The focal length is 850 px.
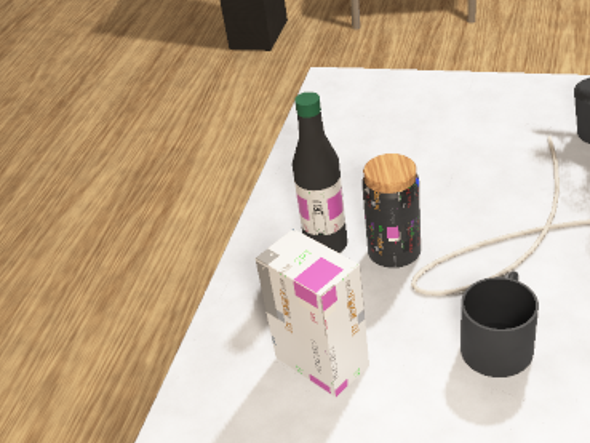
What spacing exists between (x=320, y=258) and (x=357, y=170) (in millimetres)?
407

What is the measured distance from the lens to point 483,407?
36.64 inches

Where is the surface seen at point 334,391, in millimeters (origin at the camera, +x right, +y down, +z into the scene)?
(46, 192, 957)

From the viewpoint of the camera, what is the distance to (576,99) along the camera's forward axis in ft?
4.066

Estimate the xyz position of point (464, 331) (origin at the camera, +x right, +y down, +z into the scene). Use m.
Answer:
(0.191, 0.124, 0.953)

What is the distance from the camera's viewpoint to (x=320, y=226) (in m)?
1.113

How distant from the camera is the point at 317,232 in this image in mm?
1121

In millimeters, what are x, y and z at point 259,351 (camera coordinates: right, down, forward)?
(-43, 158, 1034)

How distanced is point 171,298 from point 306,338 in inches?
43.94

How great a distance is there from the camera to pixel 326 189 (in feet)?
3.534

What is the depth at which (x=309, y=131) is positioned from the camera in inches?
40.81

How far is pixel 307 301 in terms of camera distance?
88.6 cm

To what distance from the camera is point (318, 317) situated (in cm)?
88.8

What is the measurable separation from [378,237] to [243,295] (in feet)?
0.627

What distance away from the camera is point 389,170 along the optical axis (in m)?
1.046
